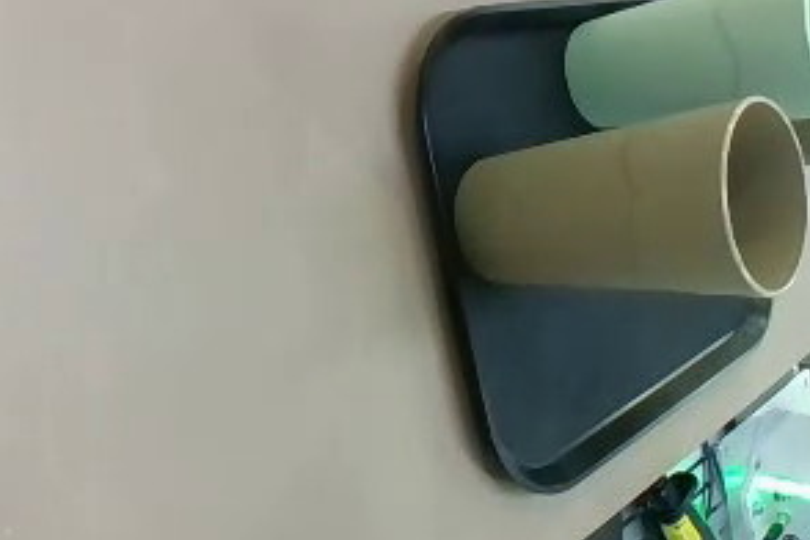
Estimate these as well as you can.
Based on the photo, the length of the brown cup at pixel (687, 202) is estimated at 6.7 inches.
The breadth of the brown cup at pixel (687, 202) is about 2.8 inches.
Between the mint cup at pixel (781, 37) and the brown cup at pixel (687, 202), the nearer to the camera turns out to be the brown cup.
